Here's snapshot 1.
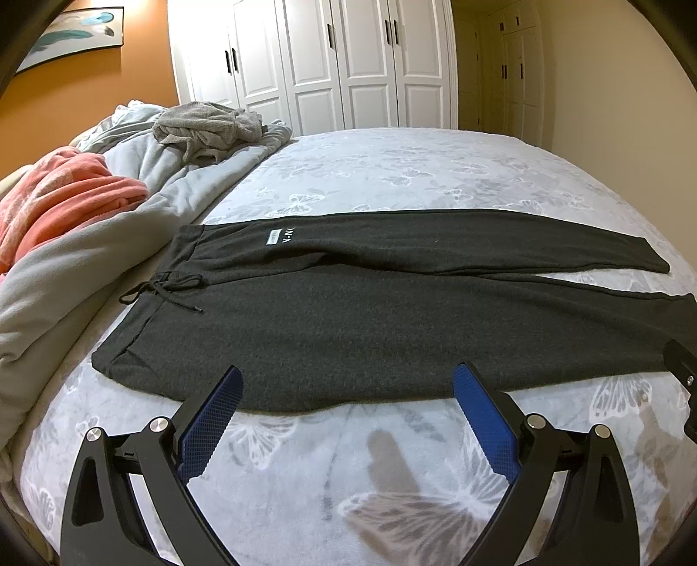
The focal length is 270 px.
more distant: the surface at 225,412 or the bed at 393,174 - the bed at 393,174
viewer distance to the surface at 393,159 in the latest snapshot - 687 mm
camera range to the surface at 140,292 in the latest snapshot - 310 mm
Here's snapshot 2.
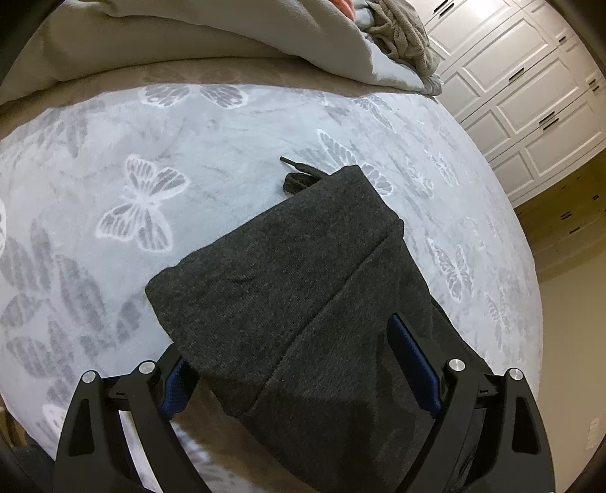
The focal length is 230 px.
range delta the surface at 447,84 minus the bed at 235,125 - 1079 mm
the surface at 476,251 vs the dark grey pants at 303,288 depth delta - 231 mm
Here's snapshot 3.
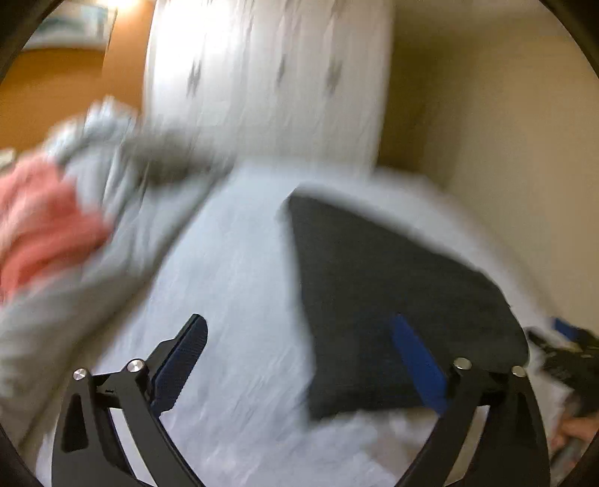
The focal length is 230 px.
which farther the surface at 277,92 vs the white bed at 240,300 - the surface at 277,92
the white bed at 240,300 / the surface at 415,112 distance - 3912 mm
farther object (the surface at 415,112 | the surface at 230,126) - the surface at 415,112
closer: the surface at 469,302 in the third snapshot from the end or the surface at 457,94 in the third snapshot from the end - the surface at 469,302 in the third snapshot from the end
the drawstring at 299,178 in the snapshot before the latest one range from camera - 173 mm
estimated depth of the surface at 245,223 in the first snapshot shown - 429 mm
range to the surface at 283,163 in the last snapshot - 1991 mm
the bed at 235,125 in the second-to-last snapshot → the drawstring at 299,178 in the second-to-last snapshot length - 78 mm
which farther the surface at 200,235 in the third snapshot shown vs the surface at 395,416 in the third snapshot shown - the surface at 200,235 in the third snapshot shown
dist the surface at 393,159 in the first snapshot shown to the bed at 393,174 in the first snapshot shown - 156 mm
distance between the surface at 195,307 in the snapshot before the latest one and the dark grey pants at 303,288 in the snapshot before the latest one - 49 mm
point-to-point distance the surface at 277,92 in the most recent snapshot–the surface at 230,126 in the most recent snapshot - 517 mm
